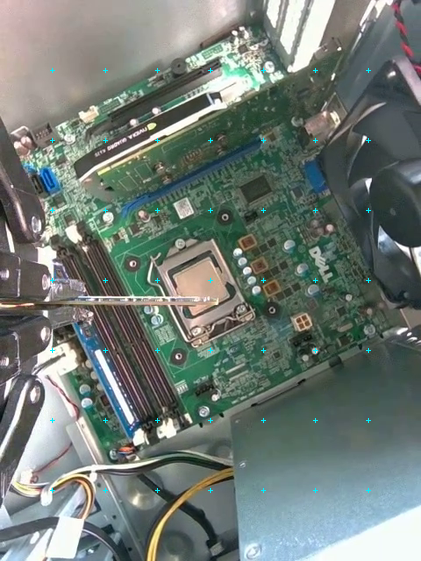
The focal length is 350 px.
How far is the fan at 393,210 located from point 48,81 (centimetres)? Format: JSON {"value_cm": 22.0}
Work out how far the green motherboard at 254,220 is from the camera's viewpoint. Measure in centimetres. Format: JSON {"value_cm": 25.3}
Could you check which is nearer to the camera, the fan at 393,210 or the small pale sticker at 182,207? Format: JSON {"value": "fan"}
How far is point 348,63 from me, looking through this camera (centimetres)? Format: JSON {"value_cm": 18.6}
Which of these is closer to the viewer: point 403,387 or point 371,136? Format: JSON {"value": "point 371,136"}
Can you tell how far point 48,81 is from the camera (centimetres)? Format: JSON {"value_cm": 22.3}
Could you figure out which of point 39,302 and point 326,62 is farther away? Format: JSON {"value": "point 326,62"}
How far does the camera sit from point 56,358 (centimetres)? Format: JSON {"value_cm": 23.0}
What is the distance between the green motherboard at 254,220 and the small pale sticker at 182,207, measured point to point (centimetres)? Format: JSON {"value_cm": 5.3}
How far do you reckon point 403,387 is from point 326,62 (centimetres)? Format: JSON {"value_cm": 18.0}
